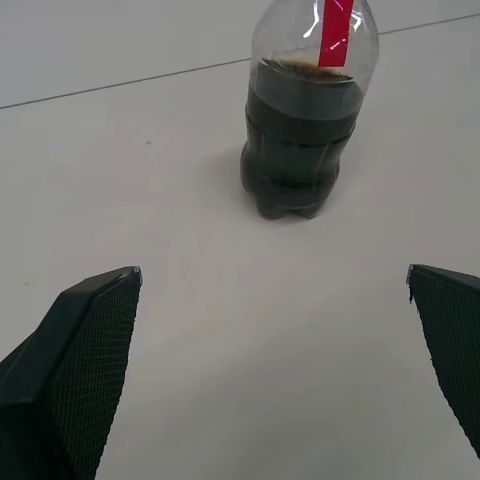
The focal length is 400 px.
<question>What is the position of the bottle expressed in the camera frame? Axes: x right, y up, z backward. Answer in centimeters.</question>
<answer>(3.1, 8.3, -16.7)</answer>
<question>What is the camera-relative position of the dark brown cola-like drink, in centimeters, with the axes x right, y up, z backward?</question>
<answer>(2.8, 6.3, -18.1)</answer>
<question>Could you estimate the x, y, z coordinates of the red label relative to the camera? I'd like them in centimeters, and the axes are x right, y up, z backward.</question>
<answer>(3.9, 8.8, -16.2)</answer>
